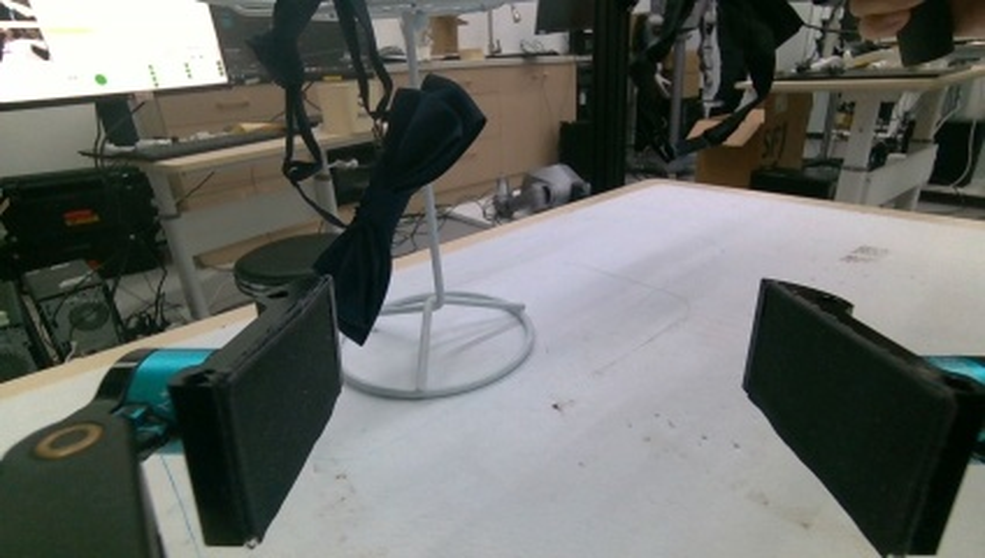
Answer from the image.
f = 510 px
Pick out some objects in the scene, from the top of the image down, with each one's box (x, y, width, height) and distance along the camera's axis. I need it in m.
1. computer monitor: [0, 0, 228, 109]; 1.234 m
2. computer monitor: [209, 5, 142, 79]; 1.781 m
3. white wire stand: [341, 12, 193, 388]; 0.345 m
4. cardboard box: [430, 16, 37, 42]; 2.901 m
5. cardboard box: [690, 93, 123, 95]; 2.129 m
6. black computer tower: [929, 121, 56, 65]; 2.492 m
7. black computer tower: [560, 121, 35, 60]; 3.246 m
8. black stool: [232, 233, 107, 65]; 1.119 m
9. black computer tower: [23, 260, 102, 100]; 1.324 m
10. black computer tower: [0, 281, 51, 100]; 1.117 m

